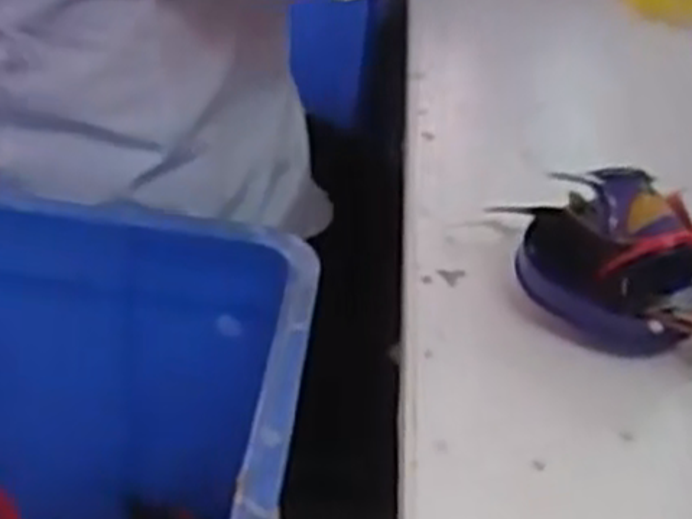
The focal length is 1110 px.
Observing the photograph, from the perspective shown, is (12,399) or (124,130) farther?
(124,130)

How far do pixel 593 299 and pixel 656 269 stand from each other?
0.038 meters

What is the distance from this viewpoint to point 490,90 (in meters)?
0.814

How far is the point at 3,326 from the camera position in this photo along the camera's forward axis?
719mm

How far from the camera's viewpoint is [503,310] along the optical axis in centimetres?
61.6

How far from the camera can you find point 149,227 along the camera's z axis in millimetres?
677

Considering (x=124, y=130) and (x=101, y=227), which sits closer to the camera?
(x=101, y=227)

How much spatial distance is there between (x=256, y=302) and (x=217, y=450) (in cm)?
12.6

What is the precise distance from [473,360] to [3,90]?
464 mm

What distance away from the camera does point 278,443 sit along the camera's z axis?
53.6 cm

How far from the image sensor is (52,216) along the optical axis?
0.681m

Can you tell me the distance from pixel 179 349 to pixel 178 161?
23.5 centimetres

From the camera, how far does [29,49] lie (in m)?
0.834

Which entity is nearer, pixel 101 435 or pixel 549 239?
pixel 549 239

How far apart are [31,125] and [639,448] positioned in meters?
0.543

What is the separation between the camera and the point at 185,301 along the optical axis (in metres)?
0.691

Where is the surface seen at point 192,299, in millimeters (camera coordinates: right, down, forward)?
(-94, 25, 691)

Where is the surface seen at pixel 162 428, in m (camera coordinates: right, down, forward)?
(-0.122, 0.113, 0.749)

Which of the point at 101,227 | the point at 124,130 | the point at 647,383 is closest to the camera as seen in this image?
the point at 647,383

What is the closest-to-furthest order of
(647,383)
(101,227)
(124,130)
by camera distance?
(647,383)
(101,227)
(124,130)

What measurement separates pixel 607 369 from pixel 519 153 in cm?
24.0

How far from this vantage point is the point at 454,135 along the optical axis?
0.782m

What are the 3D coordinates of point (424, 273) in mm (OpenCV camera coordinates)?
(44, 8, 628)
